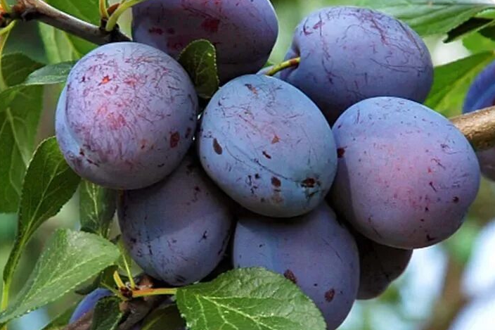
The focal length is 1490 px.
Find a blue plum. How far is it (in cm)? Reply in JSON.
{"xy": [357, 59], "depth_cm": 38.2}
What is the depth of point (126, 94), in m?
0.348
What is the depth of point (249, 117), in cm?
35.5
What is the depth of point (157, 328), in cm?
38.1
